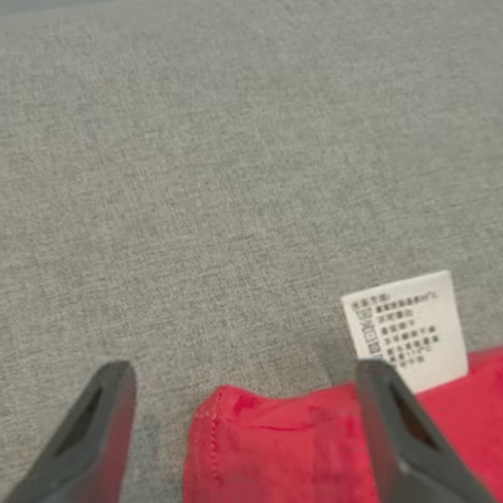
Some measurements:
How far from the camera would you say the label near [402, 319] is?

approx. 0.135 metres

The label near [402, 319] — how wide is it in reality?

approx. 0.027 metres

